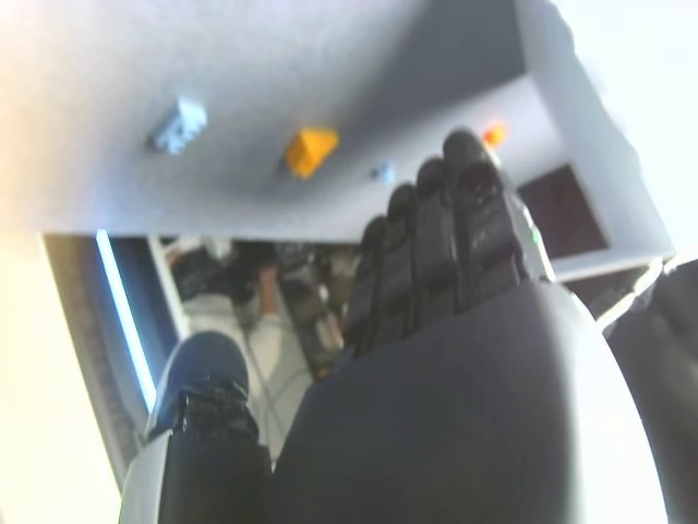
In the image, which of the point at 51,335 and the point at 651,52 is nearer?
the point at 651,52

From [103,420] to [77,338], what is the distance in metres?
0.106

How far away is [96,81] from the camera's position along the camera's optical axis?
0.163 meters

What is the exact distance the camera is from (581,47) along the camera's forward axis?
139 mm

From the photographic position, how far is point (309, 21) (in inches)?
6.93

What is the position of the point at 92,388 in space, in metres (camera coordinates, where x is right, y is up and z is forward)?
(-0.345, -0.134, 0.436)

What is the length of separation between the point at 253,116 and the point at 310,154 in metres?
0.051

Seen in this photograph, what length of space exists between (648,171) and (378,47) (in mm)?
160

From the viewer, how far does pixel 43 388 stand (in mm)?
403

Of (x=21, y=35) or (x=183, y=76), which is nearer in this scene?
(x=21, y=35)

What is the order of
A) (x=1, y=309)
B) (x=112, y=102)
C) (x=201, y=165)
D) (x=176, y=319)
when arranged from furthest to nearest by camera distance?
(x=176, y=319) → (x=1, y=309) → (x=201, y=165) → (x=112, y=102)

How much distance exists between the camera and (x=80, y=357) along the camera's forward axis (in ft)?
1.438

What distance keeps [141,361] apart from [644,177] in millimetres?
574

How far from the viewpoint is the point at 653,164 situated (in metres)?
0.131

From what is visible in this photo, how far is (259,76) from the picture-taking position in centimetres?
20.0

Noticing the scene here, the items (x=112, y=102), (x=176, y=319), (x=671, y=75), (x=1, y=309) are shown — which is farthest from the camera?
(x=176, y=319)

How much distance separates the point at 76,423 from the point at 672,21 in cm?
60.0

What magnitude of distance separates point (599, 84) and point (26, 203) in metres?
0.324

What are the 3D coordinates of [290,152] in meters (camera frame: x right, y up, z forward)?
(-0.065, 0.100, 0.285)

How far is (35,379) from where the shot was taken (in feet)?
1.313

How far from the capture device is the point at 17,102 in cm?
15.7

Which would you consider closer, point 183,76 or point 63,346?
point 183,76

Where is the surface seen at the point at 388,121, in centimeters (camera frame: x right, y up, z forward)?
(1.3, 13.1, 30.1)
